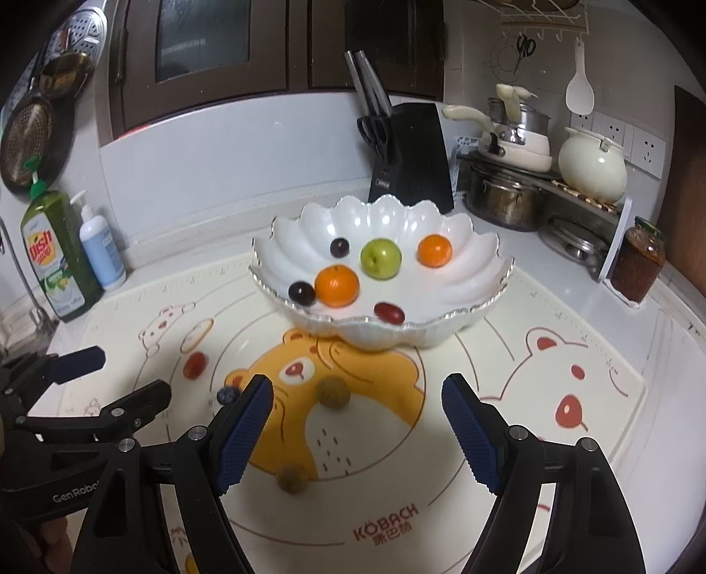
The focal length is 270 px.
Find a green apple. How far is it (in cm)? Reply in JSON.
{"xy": [381, 258], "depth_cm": 30.5}
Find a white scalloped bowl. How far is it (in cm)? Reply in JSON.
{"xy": [445, 300], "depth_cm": 29.9}
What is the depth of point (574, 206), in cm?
47.1
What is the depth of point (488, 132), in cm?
44.1
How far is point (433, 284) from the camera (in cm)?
32.6
